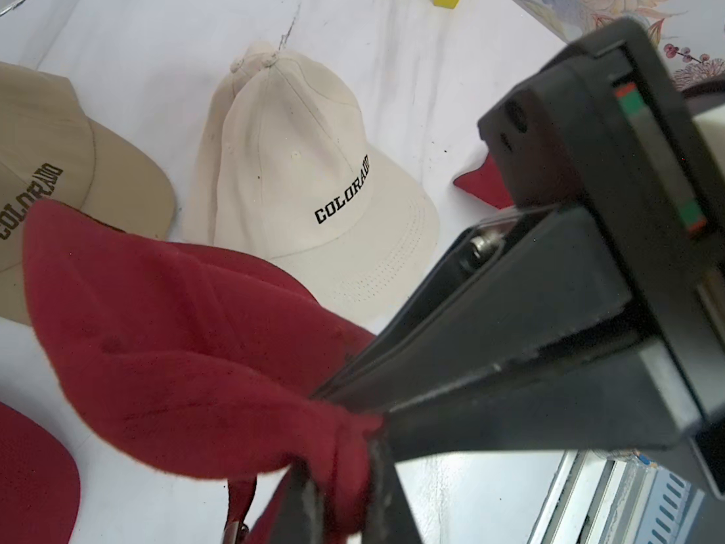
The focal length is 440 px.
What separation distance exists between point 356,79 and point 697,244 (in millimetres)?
469

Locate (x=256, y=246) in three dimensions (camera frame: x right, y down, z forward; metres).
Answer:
(-0.092, -0.023, 0.380)

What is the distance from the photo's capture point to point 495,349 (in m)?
0.094

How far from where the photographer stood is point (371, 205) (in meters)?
0.431

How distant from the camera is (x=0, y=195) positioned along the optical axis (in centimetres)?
31.8

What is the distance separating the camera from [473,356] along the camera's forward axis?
0.312 ft

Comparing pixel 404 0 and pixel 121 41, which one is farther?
pixel 404 0

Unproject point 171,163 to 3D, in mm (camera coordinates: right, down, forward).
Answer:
(-190, -103, 425)

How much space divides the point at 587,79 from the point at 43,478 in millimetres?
405

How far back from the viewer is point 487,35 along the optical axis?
1.867ft

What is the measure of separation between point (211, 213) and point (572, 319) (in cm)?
34.7

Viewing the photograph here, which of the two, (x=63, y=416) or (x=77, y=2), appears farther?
(x=77, y=2)

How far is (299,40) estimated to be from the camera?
49.5 centimetres

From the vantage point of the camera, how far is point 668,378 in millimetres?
86

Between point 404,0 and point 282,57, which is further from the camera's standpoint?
point 404,0

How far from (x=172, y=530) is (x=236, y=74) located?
1.125 feet

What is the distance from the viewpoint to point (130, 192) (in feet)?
1.304
